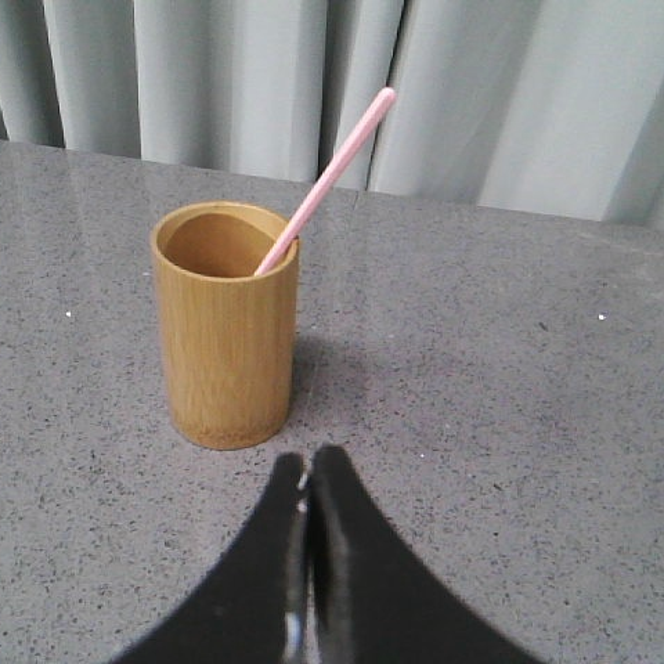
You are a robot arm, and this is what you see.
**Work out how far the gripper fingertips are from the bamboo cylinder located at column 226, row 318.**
Estimated at 23.6 cm.

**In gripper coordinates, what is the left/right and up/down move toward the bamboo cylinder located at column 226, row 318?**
The gripper should go 4.6 cm left and 5.2 cm down.

